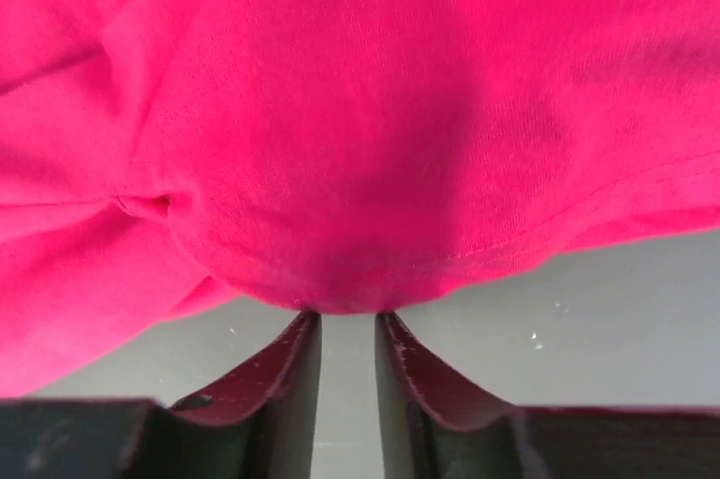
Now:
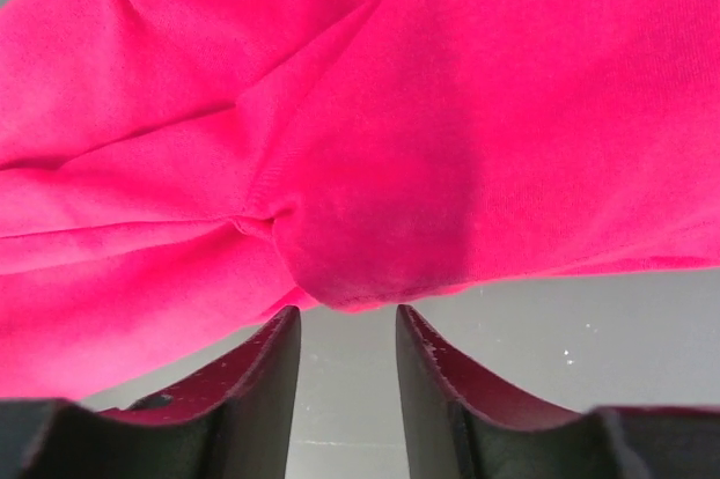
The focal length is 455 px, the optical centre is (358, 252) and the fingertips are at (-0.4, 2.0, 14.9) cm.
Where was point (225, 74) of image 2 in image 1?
[84, 4]
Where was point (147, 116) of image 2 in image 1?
[4, 69]
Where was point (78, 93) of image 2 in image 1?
out of view
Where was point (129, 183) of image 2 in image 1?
out of view
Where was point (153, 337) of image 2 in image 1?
[54, 339]
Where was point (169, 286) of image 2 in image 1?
[60, 279]
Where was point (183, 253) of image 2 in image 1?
[68, 241]
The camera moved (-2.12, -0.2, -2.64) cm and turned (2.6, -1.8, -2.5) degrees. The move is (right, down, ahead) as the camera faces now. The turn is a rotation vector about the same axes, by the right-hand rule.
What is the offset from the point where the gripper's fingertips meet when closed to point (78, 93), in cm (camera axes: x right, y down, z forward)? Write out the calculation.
In image 1: out of view, so can't triangulate
Depth by eye ≈ 15.4 cm
Right of the camera ≈ -9.6 cm
Down from the camera ≈ -5.5 cm
From the fingertips = (right, down, depth) - fingertips = (-9.6, -5.5, 15.4) - (-0.4, 2.0, 14.9) = (-9.2, -7.5, 0.5) cm
Is that point where the fingertips would close? no
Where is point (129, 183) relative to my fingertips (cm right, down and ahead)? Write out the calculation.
In image 1: out of view, so can't triangulate
Depth by eye ≈ 15.2 cm
Right of the camera = (x - centre x) · depth / focal length = (129 - 358) · 15.2 / 455 = -7.7 cm
Down from the camera = (y - centre y) · depth / focal length = (183 - 252) · 15.2 / 455 = -2.3 cm
From the fingertips = (right, down, depth) - fingertips = (-7.7, -2.3, 15.2) - (-0.4, 2.0, 14.9) = (-7.3, -4.3, 0.3) cm
Is that point where the fingertips would close? no
